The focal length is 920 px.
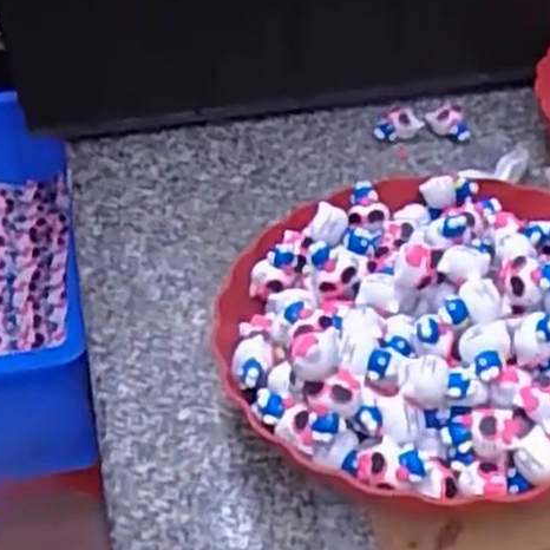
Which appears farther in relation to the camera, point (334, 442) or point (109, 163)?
point (109, 163)

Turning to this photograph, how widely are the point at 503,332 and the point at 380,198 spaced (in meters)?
0.158

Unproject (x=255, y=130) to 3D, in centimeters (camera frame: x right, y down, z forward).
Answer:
(-1.5, -11.6, 74.0)

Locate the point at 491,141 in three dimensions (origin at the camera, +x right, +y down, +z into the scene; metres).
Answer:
(0.174, -0.108, 0.723)

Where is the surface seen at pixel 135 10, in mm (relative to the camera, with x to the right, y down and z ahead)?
(-102, -195, 682)

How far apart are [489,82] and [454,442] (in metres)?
0.414

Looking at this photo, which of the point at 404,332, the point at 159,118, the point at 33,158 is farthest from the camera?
the point at 33,158

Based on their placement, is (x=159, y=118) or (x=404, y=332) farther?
(x=159, y=118)

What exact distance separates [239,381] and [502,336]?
0.136 meters

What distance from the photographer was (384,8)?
2.324 ft

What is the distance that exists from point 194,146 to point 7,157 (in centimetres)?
41.0

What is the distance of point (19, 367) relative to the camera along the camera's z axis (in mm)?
714

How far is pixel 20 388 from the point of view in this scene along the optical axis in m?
0.720

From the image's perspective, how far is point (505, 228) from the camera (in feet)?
1.688

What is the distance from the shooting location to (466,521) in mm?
452

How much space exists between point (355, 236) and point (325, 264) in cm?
5.1

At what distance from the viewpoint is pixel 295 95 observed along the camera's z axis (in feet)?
2.459

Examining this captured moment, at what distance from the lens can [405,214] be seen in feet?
1.910

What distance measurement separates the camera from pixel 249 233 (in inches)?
25.17

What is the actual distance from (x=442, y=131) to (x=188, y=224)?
0.213 meters

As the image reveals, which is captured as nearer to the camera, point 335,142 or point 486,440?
point 486,440

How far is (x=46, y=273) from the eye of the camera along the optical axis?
95.9 centimetres

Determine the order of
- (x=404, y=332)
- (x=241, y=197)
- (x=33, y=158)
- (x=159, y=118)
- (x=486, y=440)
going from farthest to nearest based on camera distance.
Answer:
(x=33, y=158) → (x=159, y=118) → (x=241, y=197) → (x=404, y=332) → (x=486, y=440)
